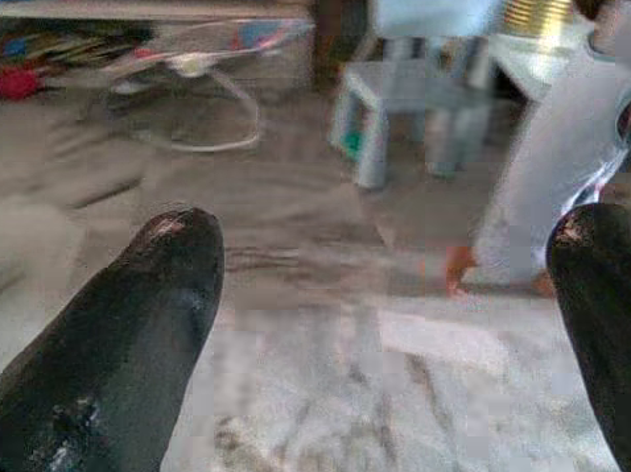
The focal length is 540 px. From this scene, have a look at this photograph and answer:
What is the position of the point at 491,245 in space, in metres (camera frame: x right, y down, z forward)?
(0.377, 0.021, 1.128)

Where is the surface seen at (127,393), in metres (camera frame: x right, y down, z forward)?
(-0.023, 0.019, 0.066)

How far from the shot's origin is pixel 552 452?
3.069ft

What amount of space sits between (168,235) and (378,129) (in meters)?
1.36

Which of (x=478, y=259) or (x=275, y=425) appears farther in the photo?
(x=478, y=259)

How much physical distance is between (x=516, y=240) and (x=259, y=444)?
2.081 feet

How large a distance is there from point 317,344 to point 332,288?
16.9 cm

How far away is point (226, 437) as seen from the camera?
0.94 m

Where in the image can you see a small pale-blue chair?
(427, 54)

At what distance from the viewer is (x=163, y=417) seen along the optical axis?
7.6 cm

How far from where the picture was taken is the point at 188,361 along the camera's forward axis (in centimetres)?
8.5

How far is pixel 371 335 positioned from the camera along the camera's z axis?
112.8 centimetres

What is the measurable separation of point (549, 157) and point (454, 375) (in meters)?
0.46

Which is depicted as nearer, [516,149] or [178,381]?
[178,381]

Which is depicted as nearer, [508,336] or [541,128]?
[541,128]

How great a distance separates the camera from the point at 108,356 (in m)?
0.07

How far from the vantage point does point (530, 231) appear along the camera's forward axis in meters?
1.05

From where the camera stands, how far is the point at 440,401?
39.76 inches
